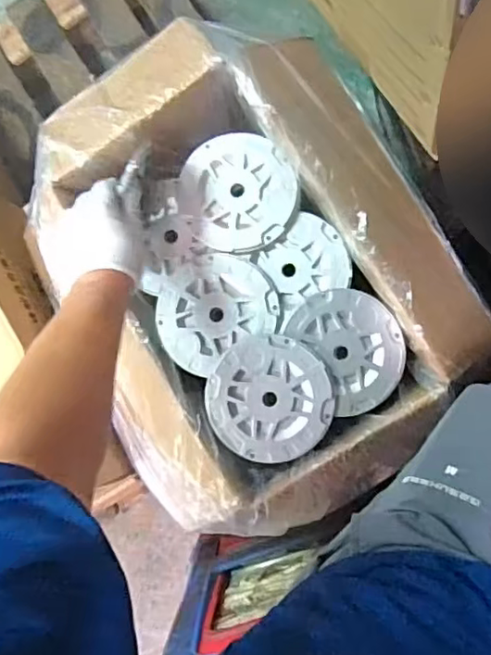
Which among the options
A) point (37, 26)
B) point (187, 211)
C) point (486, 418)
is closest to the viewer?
point (486, 418)

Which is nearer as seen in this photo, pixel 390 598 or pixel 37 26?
pixel 390 598

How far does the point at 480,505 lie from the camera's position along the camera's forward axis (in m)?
0.44

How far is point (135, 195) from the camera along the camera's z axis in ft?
1.92

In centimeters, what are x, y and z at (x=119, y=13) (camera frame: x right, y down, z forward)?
(-24.8, -61.5, 114.8)

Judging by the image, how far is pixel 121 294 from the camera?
0.52m

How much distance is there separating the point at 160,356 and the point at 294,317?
0.15 meters

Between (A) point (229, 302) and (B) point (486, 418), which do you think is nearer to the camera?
(B) point (486, 418)

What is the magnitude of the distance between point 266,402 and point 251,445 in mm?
50

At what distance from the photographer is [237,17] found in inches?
48.62

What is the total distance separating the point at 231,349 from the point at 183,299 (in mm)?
81

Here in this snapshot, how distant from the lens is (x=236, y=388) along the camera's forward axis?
2.110ft

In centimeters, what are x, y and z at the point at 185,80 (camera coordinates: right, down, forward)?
(-6.7, -27.9, 65.9)

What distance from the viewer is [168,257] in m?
0.69

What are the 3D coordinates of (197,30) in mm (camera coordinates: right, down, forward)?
(-55, -343, 675)

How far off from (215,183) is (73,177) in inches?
6.46

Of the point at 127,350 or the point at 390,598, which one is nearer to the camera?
the point at 390,598

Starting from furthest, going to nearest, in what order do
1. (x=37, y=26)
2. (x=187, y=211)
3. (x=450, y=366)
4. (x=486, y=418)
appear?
(x=37, y=26), (x=187, y=211), (x=450, y=366), (x=486, y=418)

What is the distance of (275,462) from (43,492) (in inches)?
14.07

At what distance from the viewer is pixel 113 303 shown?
1.631ft

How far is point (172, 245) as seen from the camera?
2.242 ft

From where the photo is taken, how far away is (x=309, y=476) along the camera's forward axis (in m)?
0.63

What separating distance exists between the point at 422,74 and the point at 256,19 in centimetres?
37.2
